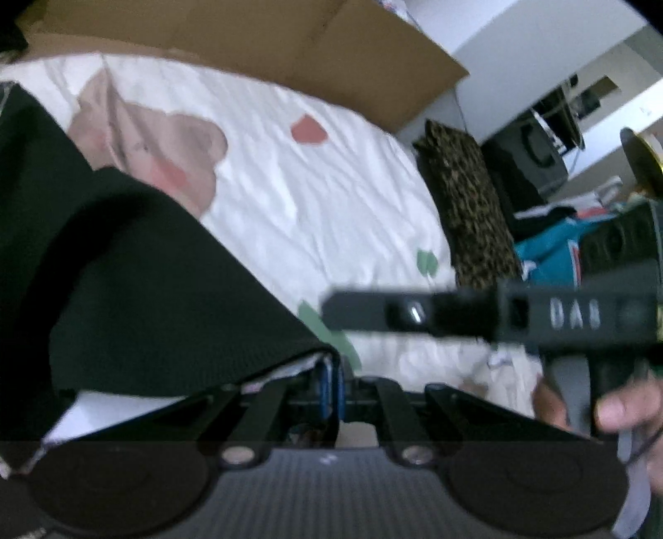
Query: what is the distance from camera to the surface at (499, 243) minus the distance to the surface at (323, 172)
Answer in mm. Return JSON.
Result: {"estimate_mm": 105}
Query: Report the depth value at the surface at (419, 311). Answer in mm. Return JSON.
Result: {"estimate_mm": 150}
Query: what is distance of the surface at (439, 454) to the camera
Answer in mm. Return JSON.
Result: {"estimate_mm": 58}
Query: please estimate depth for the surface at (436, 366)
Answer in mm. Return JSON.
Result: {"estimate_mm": 369}
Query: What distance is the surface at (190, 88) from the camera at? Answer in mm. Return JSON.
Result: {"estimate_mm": 326}
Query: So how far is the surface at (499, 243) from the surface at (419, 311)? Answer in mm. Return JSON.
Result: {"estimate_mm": 454}
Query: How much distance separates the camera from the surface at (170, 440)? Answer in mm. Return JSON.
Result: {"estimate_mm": 62}
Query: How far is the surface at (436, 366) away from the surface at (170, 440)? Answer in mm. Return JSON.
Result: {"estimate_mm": 358}
